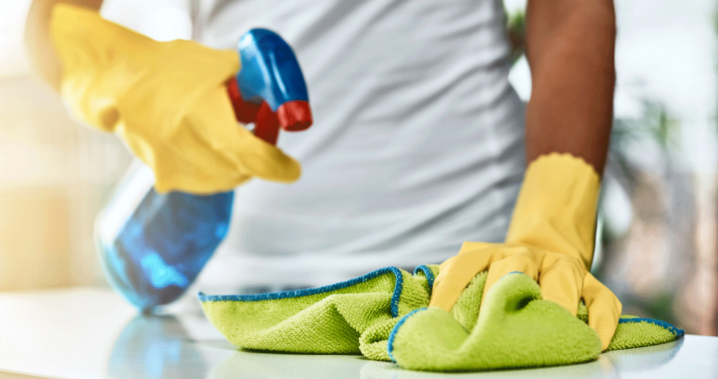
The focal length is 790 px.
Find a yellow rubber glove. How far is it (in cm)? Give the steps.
Location: (162, 104)
Endpoints: (52, 24), (293, 180)
Span in pixels = sqrt((293 - 52)^2 + (180 - 24)^2) = 287 px
Actual span: about 25.5 cm
Depth = focal length * actual span / span in pixels = 790 * 25.5 / 287 = 70.2 cm
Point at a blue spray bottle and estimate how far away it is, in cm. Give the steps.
Location: (189, 220)
Endpoints: (120, 290), (293, 53)
Span in pixels = sqrt((293 - 120)^2 + (290 - 53)^2) = 293 px
Actual span: about 27.6 cm
Depth = focal length * actual span / span in pixels = 790 * 27.6 / 293 = 74.4 cm
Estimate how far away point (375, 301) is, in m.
0.49
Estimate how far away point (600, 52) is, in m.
0.77
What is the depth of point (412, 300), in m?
0.51
